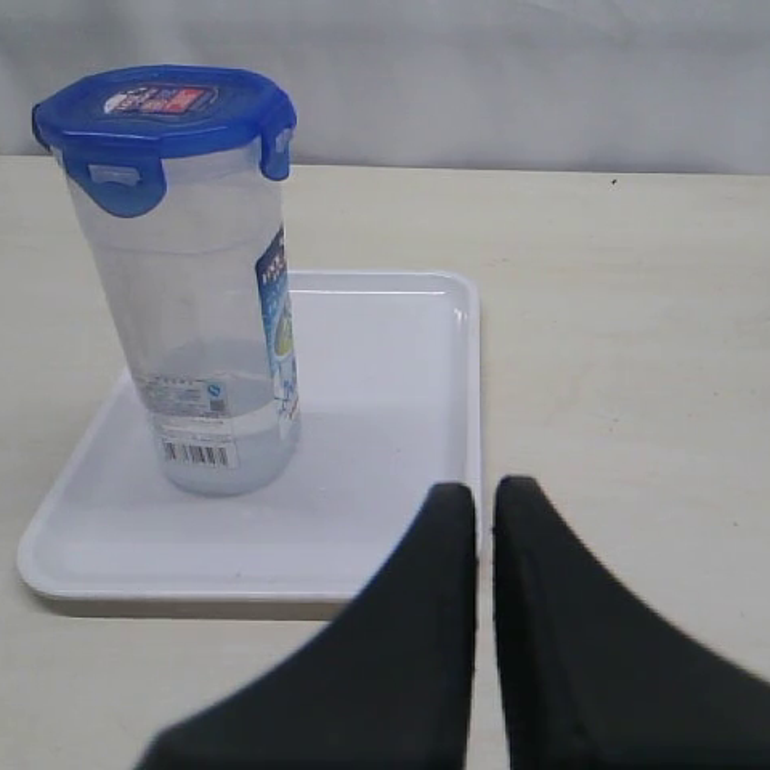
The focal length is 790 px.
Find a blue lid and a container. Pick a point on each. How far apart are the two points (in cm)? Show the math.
Blue lid: at (117, 121), depth ≈ 26.3 cm
Container: at (174, 153), depth ≈ 25.8 cm
Difference across the image ≈ 2.3 cm
Depth difference = 26.3 − 25.8 = 0.5 cm
Straight-line distance = √(difference across the image² + depth difference²) = √(2.3² + 0.5²) = 2.4 cm
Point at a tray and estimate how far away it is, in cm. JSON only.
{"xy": [387, 340], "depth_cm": 48.8}
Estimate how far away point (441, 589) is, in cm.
8.3
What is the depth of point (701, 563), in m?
0.349
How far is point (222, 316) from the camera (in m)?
0.314
